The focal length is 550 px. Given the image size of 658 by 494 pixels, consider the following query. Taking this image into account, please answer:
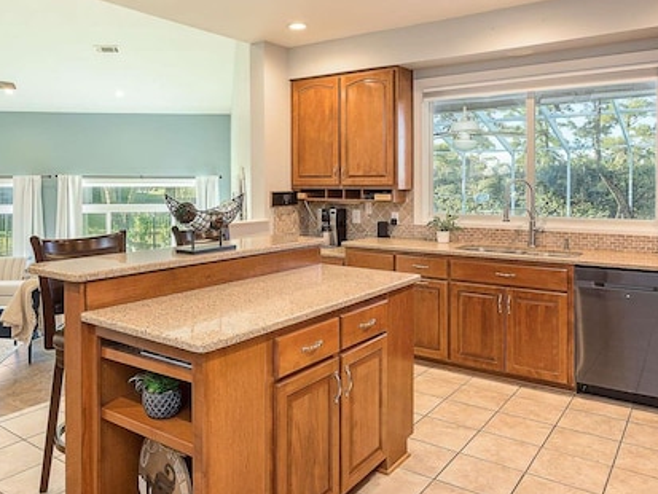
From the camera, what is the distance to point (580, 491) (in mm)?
2617

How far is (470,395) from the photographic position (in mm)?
3759

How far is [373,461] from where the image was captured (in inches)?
99.7

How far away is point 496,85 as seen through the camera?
4443 millimetres

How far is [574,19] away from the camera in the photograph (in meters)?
3.75

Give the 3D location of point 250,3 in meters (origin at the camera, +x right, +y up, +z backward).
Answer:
(-0.54, 1.67, -3.71)

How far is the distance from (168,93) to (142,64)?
3.53 ft

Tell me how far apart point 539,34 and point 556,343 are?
2.08 meters

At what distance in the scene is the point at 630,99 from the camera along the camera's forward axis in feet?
13.3

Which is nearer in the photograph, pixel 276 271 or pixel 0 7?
pixel 276 271

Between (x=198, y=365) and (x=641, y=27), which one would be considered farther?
(x=641, y=27)

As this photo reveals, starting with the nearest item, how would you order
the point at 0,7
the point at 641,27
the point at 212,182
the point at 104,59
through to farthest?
the point at 641,27, the point at 0,7, the point at 104,59, the point at 212,182

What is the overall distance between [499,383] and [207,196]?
589 centimetres

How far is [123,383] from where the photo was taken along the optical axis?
209cm

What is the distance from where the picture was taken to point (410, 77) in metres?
4.69

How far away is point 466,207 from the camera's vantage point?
474cm

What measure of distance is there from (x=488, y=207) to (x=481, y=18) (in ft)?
4.85

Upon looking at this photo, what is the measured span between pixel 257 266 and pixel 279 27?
246 centimetres

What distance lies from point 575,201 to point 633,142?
1.78 feet

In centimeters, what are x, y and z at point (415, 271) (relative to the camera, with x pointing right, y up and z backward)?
(64, -18, -426)

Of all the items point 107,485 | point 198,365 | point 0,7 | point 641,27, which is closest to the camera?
point 198,365

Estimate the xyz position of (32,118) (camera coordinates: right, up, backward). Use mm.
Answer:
(-4649, 2009, -8248)

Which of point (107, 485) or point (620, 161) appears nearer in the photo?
point (107, 485)
